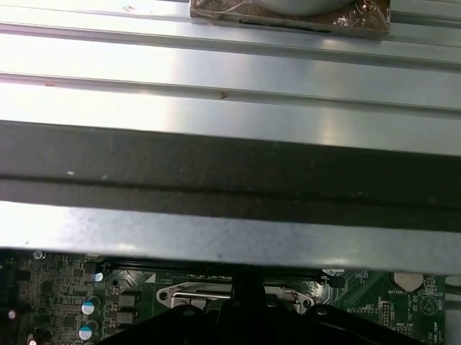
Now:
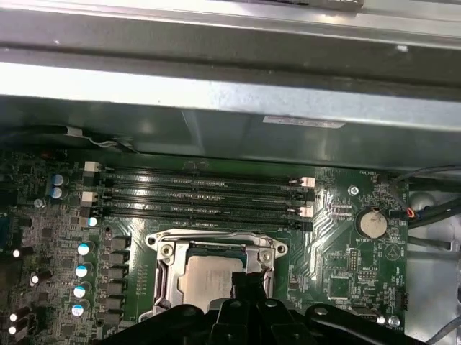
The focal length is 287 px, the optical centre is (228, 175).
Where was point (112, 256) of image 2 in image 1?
[120, 314]
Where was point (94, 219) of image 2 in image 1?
[100, 275]
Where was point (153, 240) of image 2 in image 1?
[165, 295]
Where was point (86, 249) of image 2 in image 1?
[91, 307]
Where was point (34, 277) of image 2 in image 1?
[32, 342]
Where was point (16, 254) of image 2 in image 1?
[12, 315]
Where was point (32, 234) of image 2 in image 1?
[31, 289]
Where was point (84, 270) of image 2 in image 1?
[88, 332]
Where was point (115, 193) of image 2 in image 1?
hidden
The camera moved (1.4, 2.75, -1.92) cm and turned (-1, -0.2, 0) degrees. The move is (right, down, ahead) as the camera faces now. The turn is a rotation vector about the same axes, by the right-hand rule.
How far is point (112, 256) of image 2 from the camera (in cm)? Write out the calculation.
Same point in image 1: (120, 314)
Lens distortion: small
Without the rotation = (120, 314) rotated by (1, 0.2, 0) degrees = (122, 308)
Shift in y = 308 − 256 = 52 px
Pixels from centre = 308 − 175 = 133 px
Depth = (focal length × move down − pixels from centre × move ahead) ÷ shift = (287 × 2.75 − 133 × (-1.92)) ÷ 52 = (789.25 − (-255.36)) ÷ 52 = 1044.61 ÷ 52 = 20.1 cm
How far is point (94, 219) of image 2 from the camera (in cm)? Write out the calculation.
Same point in image 1: (100, 275)
Lens distortion: small
Without the rotation = (100, 275) rotated by (1, 0.2, 0) degrees = (102, 269)
Shift in y = 269 − 219 = 50 px
Pixels from centre = 269 − 175 = 94 px
Depth = (focal length × move down − pixels from centre × move ahead) ÷ shift = (287 × 2.75 − 94 × (-1.92)) ÷ 50 = (789.25 − (-180.48)) ÷ 50 = 969.73 ÷ 50 = 19.4 cm
